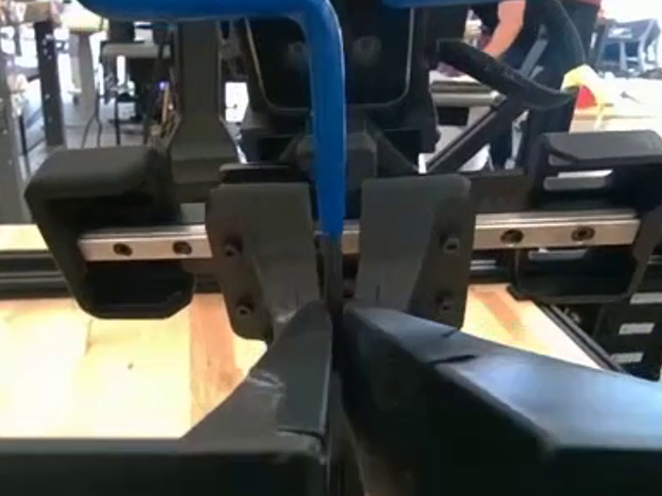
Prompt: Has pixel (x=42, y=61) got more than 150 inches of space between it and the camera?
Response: No.

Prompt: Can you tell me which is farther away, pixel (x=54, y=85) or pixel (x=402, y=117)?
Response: Pixel (x=54, y=85).

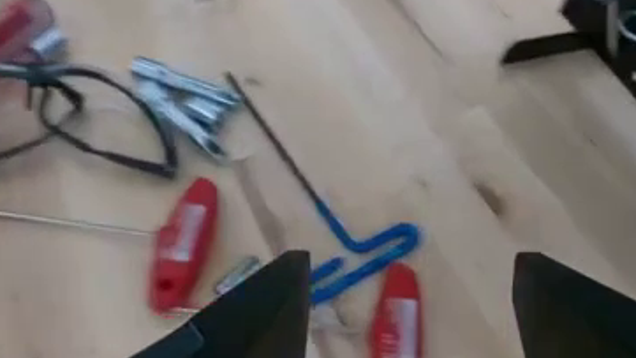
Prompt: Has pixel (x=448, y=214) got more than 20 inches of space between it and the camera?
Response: No.

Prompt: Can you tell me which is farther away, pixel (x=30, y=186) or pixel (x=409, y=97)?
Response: Pixel (x=409, y=97).

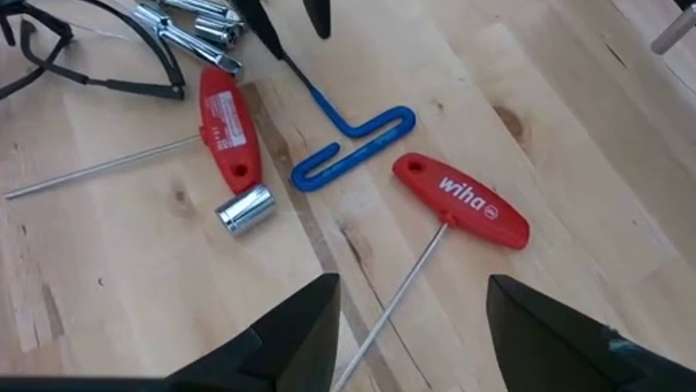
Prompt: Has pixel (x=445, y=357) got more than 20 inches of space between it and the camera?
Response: No.

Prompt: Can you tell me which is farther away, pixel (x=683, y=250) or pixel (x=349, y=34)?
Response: Pixel (x=349, y=34).

